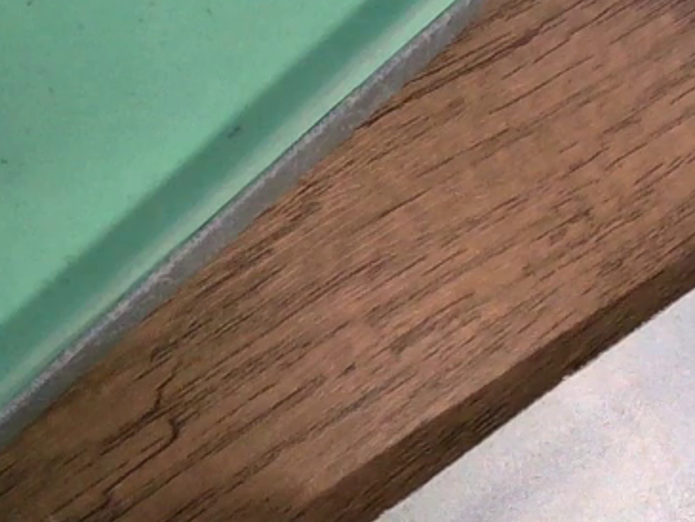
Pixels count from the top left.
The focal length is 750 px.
> how far apart the point at (473, 482) and the point at (353, 218)
Options: 0.5 in | 0.9 in | 1.7 in | 3.3 in
1.7 in
> What's the range from the camera to the point at (596, 341)?
Options: 4.5 in | 2.3 in
4.5 in
> Find the distance between the point at (16, 250) and the camera.
Options: 7.5 in | 4.1 in
4.1 in
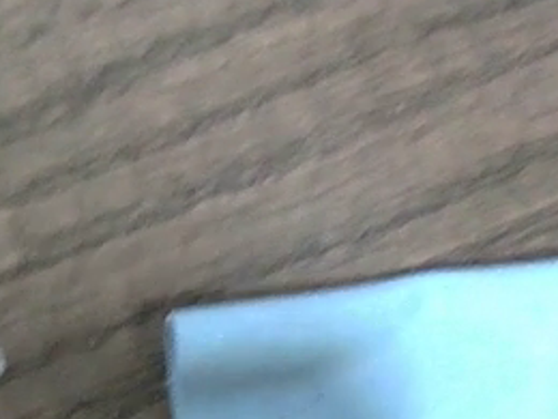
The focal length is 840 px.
> how far apart the point at (462, 228) and the point at (56, 69)
Options: 0.6 in | 2.5 in | 1.3 in | 5.0 in
2.5 in
> What's the range from the camera to the point at (153, 377)?
Options: 3.1 in | 4.5 in | 9.5 in | 6.6 in
4.5 in
> Find the distance between the point at (338, 97) and the camera.
Options: 2.5 in | 1.7 in | 3.5 in | 4.9 in
4.9 in
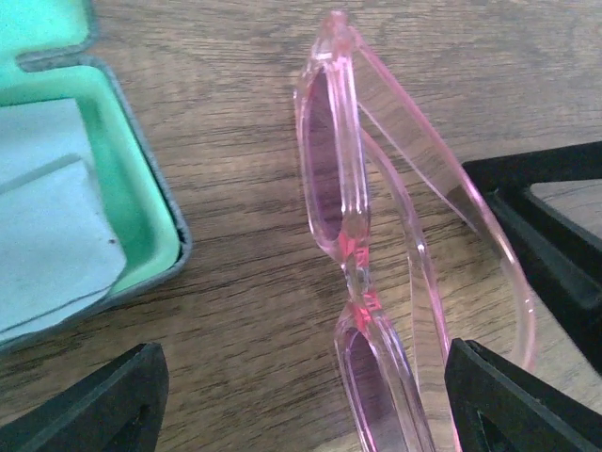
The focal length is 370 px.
> how far apart the point at (493, 404) and the point at (451, 321)
Options: 2.8 in | 4.8 in
2.8 in
> What's the range from the camera to the point at (493, 404)?
Options: 2.8 in | 2.0 in
2.8 in
> Find the distance between the point at (567, 312) and the camera.
Options: 4.0 in | 7.3 in
4.0 in
